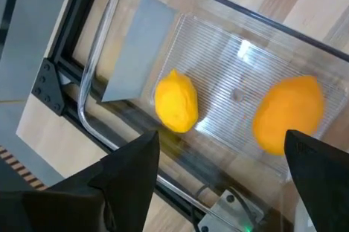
How far does the arm still need to advance before the fingertips are even with the smooth round orange fruit at (287, 114)? Roughly is fine. Answer in a sentence.
Answer: Ignoring sideways offset, the smooth round orange fruit at (287, 114) is ahead of the fingertips along the gripper's axis by 10 cm.
For alignment with the smooth round orange fruit at (287, 114), would you move the gripper left or right? Answer in a sentence.
Answer: Horizontally, the smooth round orange fruit at (287, 114) is offset from the gripper to the right.
The knobbly yellow lemon at (176, 102): how far in front of the fingers, along the direction the hand points? Roughly is fine. Answer in a sentence.
Answer: Moving straight along its axis, the tool tip reaches the level of the knobbly yellow lemon at (176, 102) after 15 cm.
Left or right of the gripper: the knobbly yellow lemon at (176, 102)? Answer in a sentence.
Answer: Horizontally, the knobbly yellow lemon at (176, 102) is offset from the gripper to the left.
